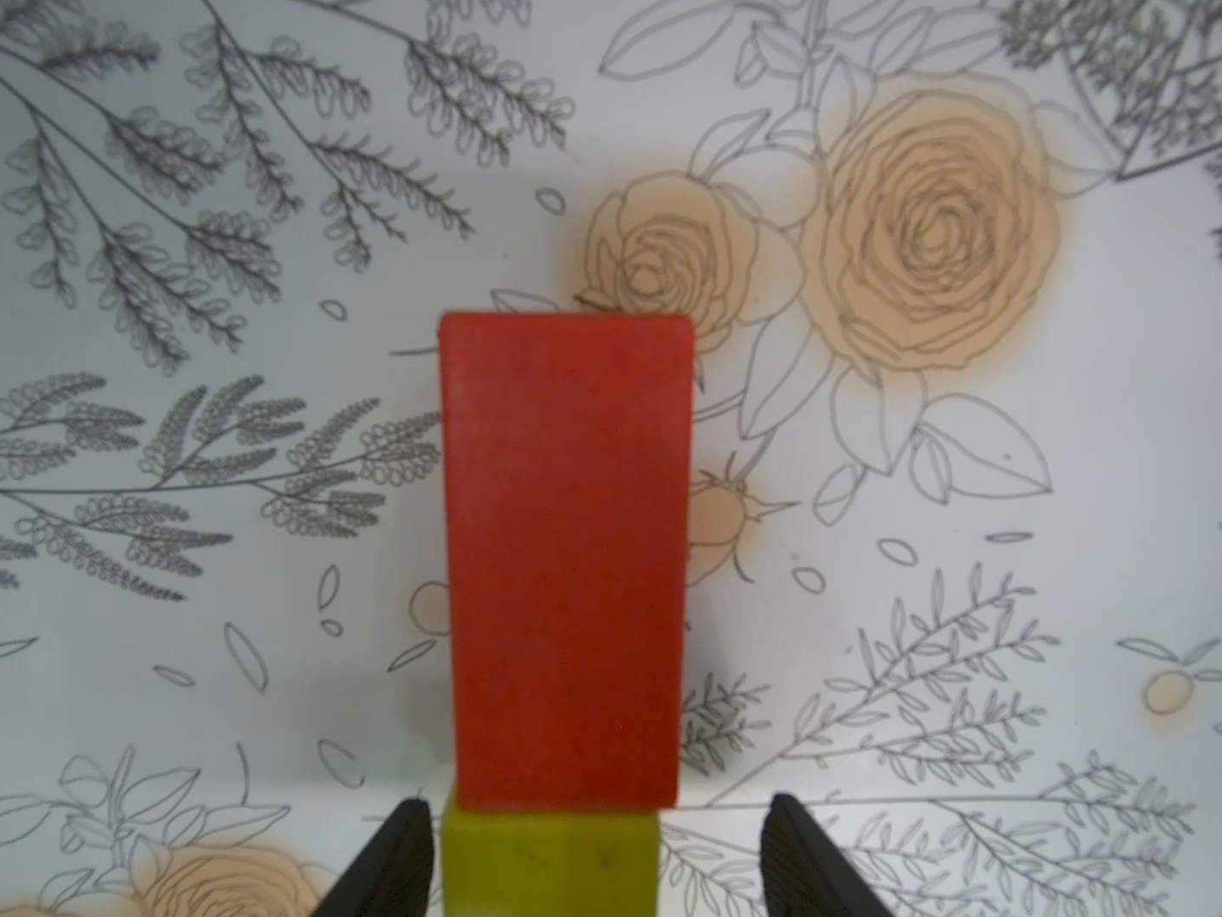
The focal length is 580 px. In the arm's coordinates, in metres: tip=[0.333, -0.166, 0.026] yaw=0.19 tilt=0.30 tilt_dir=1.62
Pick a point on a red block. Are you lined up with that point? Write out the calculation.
Red block: at (571, 730)
Going straight down, the gripper lands at: (589, 823)
Offset right in the picture ≈ -0.003 m
Offset up in the picture ≈ 0.026 m
Picture right, in the arm's axes = (cos(yaw), sin(yaw)) = (cos(0.19), sin(0.19)) = (0.982, 0.189)
Picture up, in the arm's axes = (-sin(yaw), cos(yaw)) = (-0.189, 0.982)
Move = offset right × picture right + offset up × picture up = -0.003 × (0.982, 0.189) + 0.026 × (-0.189, 0.982) = (-0.008, 0.025) m
Goal = tip + move = (0.333, -0.166) + (-0.008, 0.025) = (0.325, -0.141) m
Distance to move = √((-0.008)² + 0.025²) = 0.026 m
Lined up (within 0.02 m)? 0.026 ≥ 0.02, so no
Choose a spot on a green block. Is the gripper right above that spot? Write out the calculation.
Green block: at (548, 880)
Going straight down, the gripper lands at: (589, 823)
Offset right in the picture ≈ -0.006 m
Offset up in the picture ≈ 0.005 m (measured parallel to the ground, though from here the point appears below the landing spot)
Picture right, in the arm's axes = (cos(yaw), sin(yaw)) = (cos(0.19), sin(0.19)) = (0.982, 0.189)
Picture up, in the arm's axes = (-sin(yaw), cos(yaw)) = (-0.189, 0.982)
Move = offset right × picture right + offset up × picture up = -0.006 × (0.982, 0.189) + 0.005 × (-0.189, 0.982) = (-0.007, 0.004) m
Goal = tip + move = (0.333, -0.166) + (-0.007, 0.004) = (0.326, -0.162) m
Distance to move = √((-0.007)² + 0.004²) = 0.008 m
Lined up (within 0.02 m)? 0.008 < 0.02, so yes
